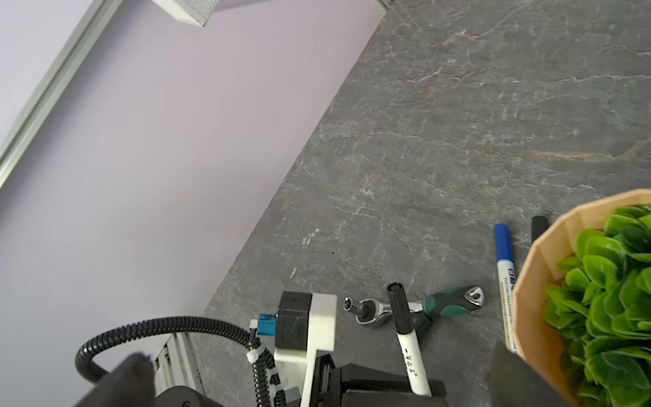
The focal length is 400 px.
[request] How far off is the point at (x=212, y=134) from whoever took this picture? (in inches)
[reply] It's about 26.9 inches away.
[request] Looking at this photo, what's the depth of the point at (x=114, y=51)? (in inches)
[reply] 22.5 inches, roughly.
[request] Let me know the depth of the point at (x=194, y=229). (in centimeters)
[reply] I'd estimate 72.7 centimeters.
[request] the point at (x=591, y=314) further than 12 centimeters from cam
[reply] yes
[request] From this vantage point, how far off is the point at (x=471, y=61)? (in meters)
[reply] It's about 0.516 meters away.
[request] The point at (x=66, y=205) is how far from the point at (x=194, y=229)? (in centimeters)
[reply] Estimated: 20.2 centimeters.
